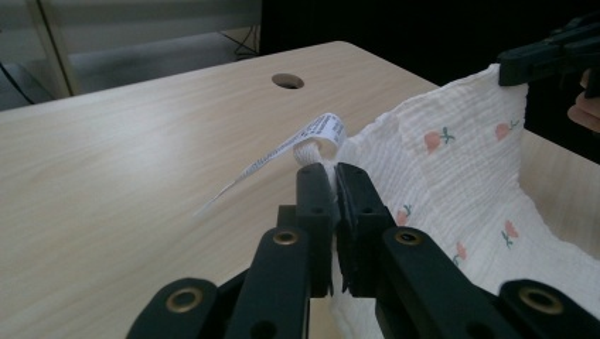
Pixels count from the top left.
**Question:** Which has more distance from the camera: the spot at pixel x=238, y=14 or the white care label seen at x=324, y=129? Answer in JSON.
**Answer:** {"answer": "spot at pixel x=238, y=14"}

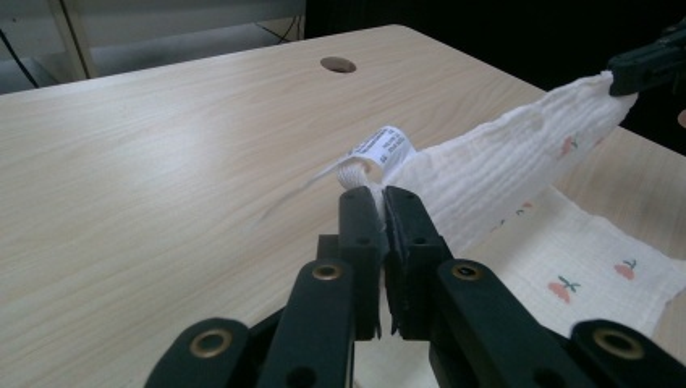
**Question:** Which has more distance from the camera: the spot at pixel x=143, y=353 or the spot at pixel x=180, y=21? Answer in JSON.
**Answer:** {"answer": "spot at pixel x=180, y=21"}

